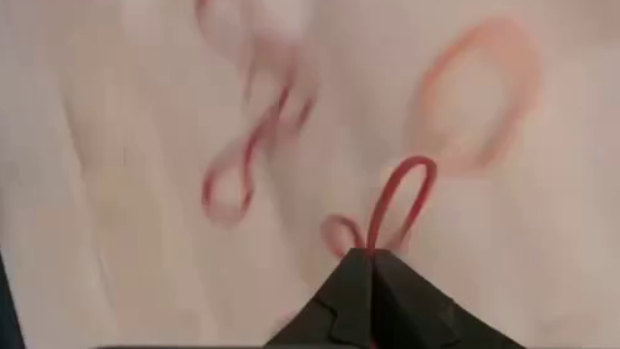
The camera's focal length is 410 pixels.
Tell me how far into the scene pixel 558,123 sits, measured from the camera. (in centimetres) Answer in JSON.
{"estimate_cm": 18.2}
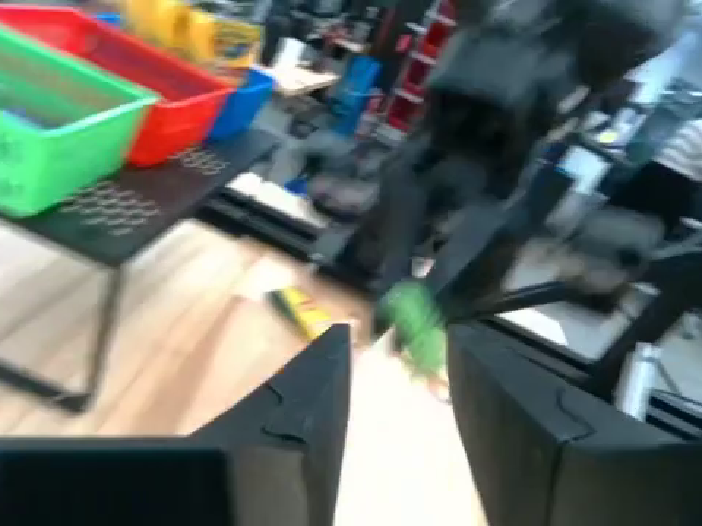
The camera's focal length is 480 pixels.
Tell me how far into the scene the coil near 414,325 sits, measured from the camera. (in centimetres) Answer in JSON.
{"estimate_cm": 19.4}
